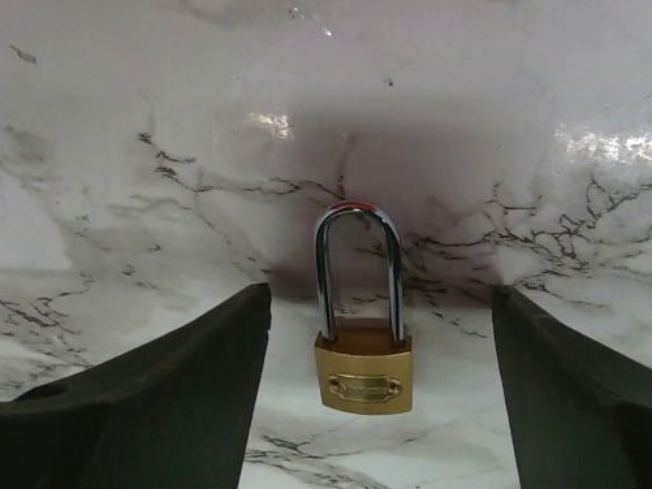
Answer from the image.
Verify: width of the lock at 363,355 > 0.052 meters? (yes/no)
no
From where this photo was taken, how far away is the lock at 363,355? In m, please.
It's roughly 0.152 meters from the lens.
